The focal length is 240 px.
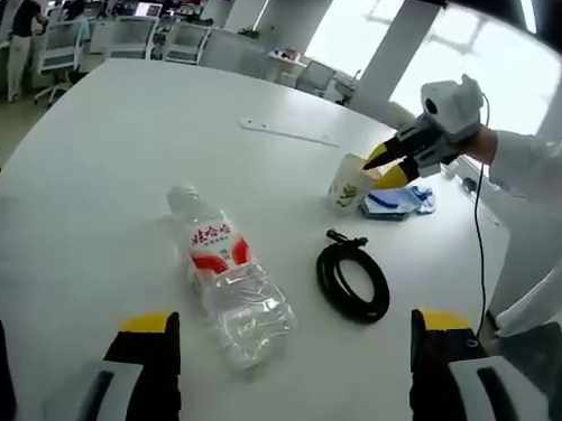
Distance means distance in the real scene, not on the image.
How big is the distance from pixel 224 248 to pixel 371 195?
0.355 meters

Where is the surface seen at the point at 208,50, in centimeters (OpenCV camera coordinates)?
(-51.0, -107.2, 127.4)

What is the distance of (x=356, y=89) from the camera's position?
117.56 inches

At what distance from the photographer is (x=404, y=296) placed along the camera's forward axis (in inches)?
11.16

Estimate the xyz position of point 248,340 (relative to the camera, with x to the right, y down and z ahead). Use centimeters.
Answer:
(-2.5, 9.5, 15.3)

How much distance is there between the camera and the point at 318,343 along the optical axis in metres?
0.195

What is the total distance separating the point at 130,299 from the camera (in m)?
0.158

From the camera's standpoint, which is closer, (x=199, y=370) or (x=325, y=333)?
(x=199, y=370)

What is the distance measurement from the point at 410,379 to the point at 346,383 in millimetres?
89

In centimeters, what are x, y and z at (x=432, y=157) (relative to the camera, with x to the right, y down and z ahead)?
(19.6, -7.0, 25.6)

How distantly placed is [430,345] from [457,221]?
30.60 inches

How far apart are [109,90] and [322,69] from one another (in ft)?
9.993

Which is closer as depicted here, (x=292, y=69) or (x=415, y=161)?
(x=415, y=161)

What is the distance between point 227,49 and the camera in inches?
51.67

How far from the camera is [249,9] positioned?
156.48 inches

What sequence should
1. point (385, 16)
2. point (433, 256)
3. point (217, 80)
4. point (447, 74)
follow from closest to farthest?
point (433, 256) < point (217, 80) < point (447, 74) < point (385, 16)

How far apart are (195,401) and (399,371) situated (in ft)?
0.678

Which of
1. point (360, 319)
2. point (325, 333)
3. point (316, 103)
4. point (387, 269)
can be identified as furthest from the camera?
point (316, 103)

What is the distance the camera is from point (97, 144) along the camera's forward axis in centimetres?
26.6

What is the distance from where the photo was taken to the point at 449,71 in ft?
6.009

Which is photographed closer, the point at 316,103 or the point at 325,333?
the point at 325,333

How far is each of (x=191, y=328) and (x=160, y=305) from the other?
32 mm

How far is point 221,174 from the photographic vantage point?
33.1 cm
